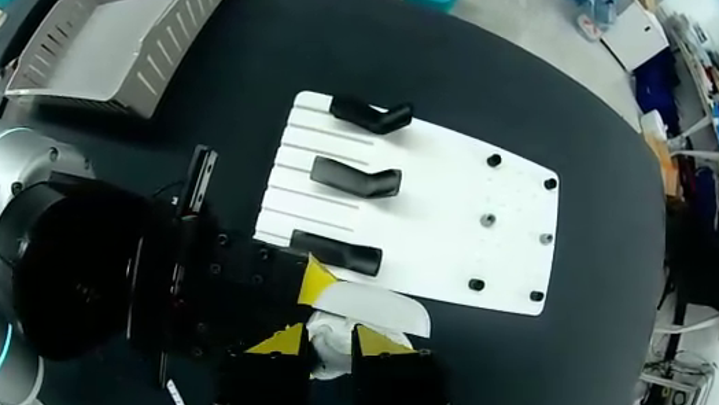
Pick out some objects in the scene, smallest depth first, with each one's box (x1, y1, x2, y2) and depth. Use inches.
black plastic handle: [291, 229, 383, 276], 8.2 in
black plastic handle: [310, 157, 402, 199], 8.7 in
black plastic handle: [329, 96, 413, 135], 9.1 in
white plastic board: [255, 92, 560, 316], 9.6 in

